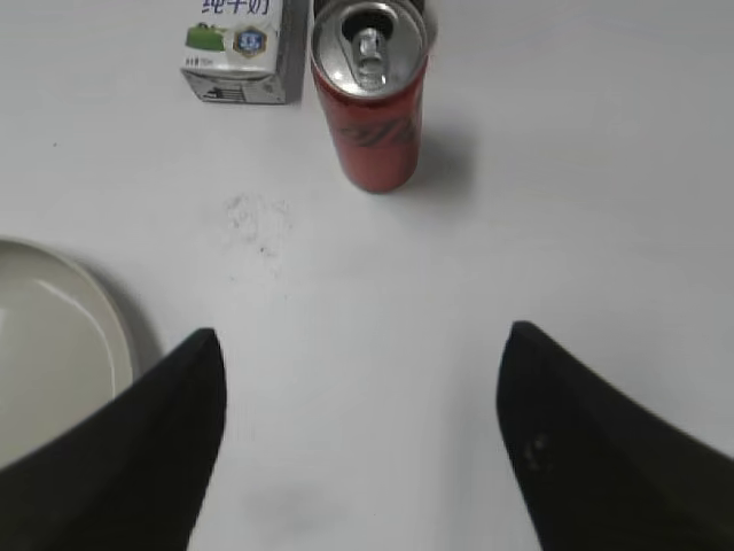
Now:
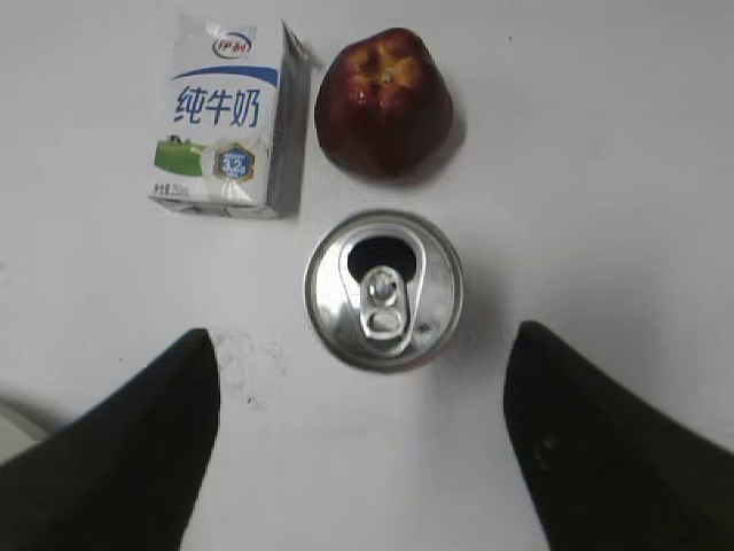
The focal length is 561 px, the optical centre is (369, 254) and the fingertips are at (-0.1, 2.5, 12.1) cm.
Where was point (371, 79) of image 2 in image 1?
out of view
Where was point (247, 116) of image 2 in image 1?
[260, 7]
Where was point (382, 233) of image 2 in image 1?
[367, 11]
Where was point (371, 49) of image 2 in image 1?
out of view
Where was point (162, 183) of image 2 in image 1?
[192, 57]
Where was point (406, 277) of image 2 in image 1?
[386, 35]
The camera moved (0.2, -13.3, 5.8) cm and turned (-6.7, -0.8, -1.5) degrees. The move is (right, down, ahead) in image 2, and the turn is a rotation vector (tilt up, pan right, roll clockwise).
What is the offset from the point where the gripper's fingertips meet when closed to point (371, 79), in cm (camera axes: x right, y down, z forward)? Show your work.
In image 1: out of view, so can't triangulate
Depth by eye ≈ 25.0 cm
Right of the camera = (x − centre x) × depth ÷ focal length = (371 − 369) × 25.0 ÷ 561 = 0.1 cm
Down from the camera = (y − centre y) × depth ÷ focal length = (79 − 254) × 25.0 ÷ 561 = -7.8 cm
Offset = (right, down, depth) − fingertips = (0.1, -7.8, 25.0) − (-0.1, 2.5, 12.1) = (0.2, -10.3, 12.9) cm
Between the fingers? no
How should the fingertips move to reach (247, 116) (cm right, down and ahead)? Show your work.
In image 1: (260, 7)
Lens distortion: small
Without the rotation = (260, 7) rotated by (6.7, 0.8, 1.5) degrees = (269, -78)
Parallax in y = -78 − 116 = -194 px
Pixels from centre = -78 − 254 = -332 px
Depth = (focal length × move down − pixels from centre × move ahead) ÷ parallax = (561 × (-13.3) − (-332) × 5.8) ÷ (-194) = (-7461.3 − (-1925.6)) ÷ (-194) = -5535.7 ÷ (-194) = 28.5 cm
Right of the camera = (x − centre x) × depth ÷ focal length = (247 − 369) × 28.5 ÷ 561 = -6.2 cm
Down from the camera = (y − centre y) × depth ÷ focal length = (116 − 254) × 28.5 ÷ 561 = -7.0 cm
Offset = (right, down, depth) − fingertips = (-6.2, -7.0, 28.5) − (-0.1, 2.5, 12.1) = (-6.1, -9.5, 16.4) cm
Between the fingers? no
